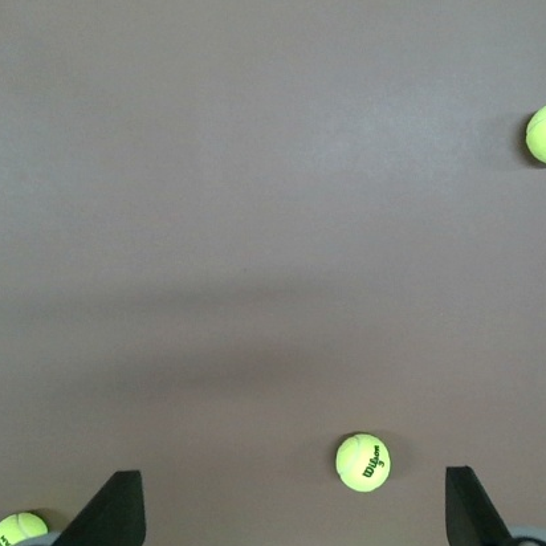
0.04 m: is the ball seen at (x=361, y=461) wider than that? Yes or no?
Yes.

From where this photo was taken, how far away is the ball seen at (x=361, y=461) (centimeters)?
62 cm.

